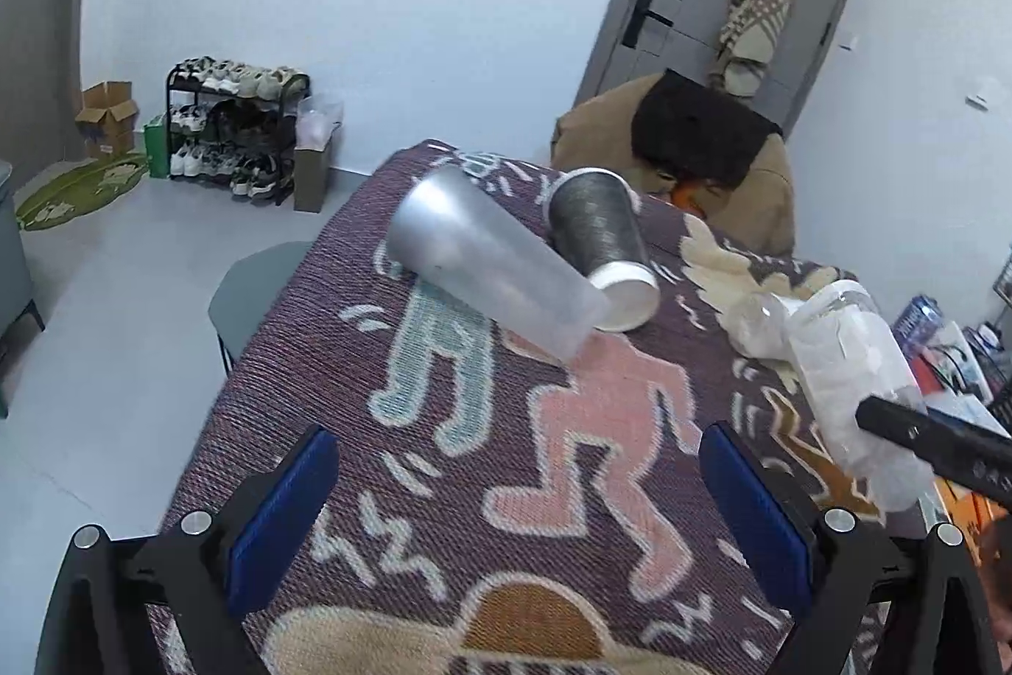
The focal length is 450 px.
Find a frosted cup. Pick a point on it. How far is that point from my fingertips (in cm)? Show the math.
Where the fingertips would meet: at (516, 418), depth: about 13.1 cm
Frosted cup: at (449, 232), depth: about 29.6 cm
Forward = object depth - fingertip depth = 29.6 - 13.1 = 16.5 cm
Right of the fingertips: about -4.5 cm
Down from the fingertips: about -8.0 cm
Distance = sqrt(forward^2 + right^2 + down^2) = sqrt(16.5^2 + (-4.5)^2 + (-8.0)^2) = 18.9 cm
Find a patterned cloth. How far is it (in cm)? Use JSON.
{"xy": [518, 584], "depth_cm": 19.0}
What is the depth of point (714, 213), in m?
0.914
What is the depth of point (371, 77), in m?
1.539
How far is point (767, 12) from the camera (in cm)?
115.9
